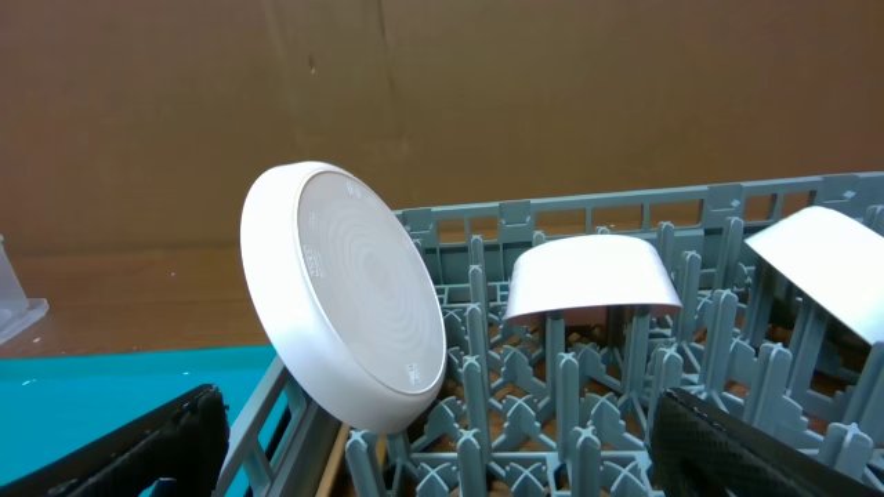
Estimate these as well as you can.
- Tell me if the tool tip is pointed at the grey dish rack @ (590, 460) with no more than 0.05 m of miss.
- no
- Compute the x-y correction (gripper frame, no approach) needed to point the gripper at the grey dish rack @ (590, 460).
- right 0.067 m, down 0.096 m
